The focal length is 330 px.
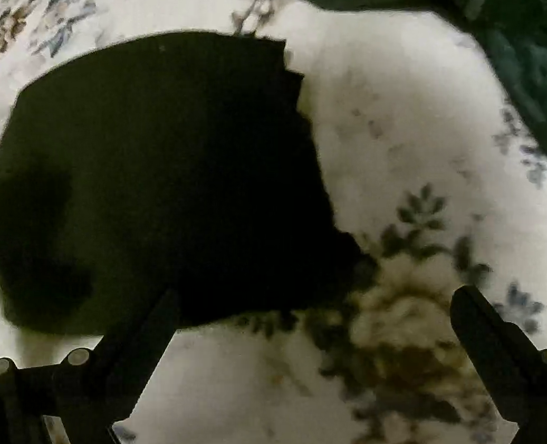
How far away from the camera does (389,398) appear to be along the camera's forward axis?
20.9cm

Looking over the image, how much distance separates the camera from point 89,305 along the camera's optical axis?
209 mm

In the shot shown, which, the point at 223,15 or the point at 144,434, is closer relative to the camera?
the point at 144,434

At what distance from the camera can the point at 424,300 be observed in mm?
226

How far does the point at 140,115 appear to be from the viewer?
0.244 meters

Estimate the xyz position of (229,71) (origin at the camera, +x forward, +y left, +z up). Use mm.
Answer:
(258, 41, 129)

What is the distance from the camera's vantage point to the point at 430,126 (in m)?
0.252

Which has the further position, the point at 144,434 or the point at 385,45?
the point at 385,45

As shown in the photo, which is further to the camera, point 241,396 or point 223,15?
point 223,15

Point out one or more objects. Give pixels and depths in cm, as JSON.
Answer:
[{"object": "garment", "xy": [158, 173], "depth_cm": 23.1}]

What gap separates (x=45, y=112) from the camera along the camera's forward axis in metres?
0.249

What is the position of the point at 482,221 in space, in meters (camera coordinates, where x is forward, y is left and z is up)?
(0.235, -0.178, -0.003)

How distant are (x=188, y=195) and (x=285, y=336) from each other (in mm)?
122

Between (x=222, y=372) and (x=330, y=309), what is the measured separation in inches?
3.61

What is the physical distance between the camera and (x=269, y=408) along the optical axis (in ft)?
0.682

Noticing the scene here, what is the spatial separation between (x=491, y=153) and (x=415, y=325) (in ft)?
0.569

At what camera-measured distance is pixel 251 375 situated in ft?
0.702

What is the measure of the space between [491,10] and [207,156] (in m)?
0.329
